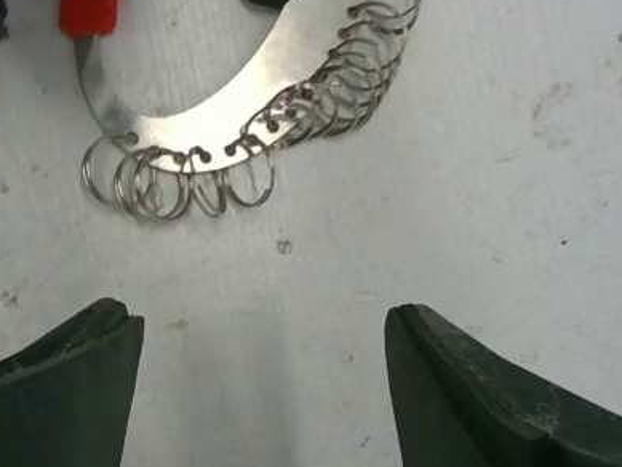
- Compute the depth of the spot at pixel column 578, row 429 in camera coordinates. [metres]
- 0.082 m
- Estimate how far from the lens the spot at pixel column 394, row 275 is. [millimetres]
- 239 mm
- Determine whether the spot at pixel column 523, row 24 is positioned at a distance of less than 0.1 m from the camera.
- No
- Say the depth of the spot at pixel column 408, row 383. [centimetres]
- 12.6 cm
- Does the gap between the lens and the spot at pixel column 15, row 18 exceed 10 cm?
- Yes
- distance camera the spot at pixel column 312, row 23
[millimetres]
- 233 mm
